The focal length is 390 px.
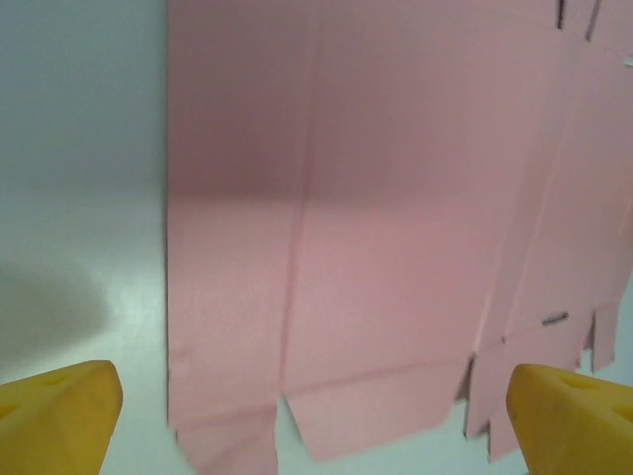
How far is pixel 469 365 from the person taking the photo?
0.225 m

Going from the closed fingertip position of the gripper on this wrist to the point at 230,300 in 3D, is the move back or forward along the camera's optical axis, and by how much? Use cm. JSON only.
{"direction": "forward", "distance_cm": 3.2}

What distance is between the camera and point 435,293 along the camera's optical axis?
184 mm

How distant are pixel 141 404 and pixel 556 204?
0.747 feet

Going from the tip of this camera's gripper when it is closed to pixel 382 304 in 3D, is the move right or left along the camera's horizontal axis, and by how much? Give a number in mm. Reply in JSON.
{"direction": "right", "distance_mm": 28}

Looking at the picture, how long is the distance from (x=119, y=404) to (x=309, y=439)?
0.098 m

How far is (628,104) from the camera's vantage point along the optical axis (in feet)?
0.750

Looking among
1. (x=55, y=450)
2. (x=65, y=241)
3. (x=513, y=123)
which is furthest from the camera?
(x=513, y=123)

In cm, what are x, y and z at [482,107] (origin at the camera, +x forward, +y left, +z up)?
(16.1, -7.1, 5.4)

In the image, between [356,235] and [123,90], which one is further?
[356,235]

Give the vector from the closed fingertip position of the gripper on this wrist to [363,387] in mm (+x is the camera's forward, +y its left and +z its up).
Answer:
(84, -21, -34)

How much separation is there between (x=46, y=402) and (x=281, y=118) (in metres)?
0.089

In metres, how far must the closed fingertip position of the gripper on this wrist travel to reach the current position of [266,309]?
0.046

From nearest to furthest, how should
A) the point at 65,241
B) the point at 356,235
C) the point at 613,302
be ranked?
the point at 65,241 → the point at 356,235 → the point at 613,302

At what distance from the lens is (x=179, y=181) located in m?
0.105

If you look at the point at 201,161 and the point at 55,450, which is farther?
the point at 201,161

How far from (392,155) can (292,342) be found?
79 mm

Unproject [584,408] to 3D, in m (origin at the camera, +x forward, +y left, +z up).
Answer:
(0.069, -0.049, -0.031)

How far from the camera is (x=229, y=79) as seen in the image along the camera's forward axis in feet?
0.342

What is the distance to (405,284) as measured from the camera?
0.170 metres

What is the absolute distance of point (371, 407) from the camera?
18.4 cm

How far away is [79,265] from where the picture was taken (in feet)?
0.320

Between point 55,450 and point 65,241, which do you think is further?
point 65,241

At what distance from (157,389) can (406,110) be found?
0.126 metres

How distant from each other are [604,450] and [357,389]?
0.389 ft

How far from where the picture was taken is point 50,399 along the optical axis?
0.233 feet

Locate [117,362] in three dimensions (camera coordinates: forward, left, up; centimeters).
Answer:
(11.1, 5.7, -3.6)
